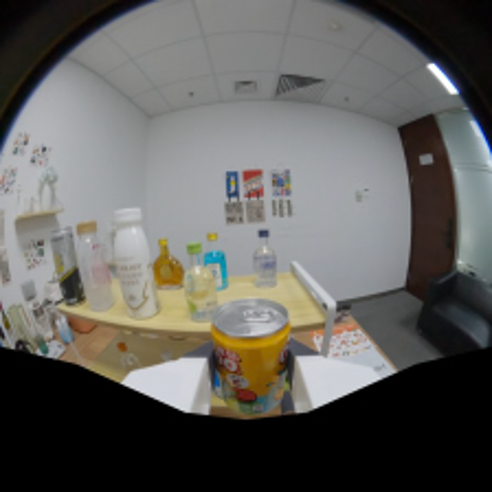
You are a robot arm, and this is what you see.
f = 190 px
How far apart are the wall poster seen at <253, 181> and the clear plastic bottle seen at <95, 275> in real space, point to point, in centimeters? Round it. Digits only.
189

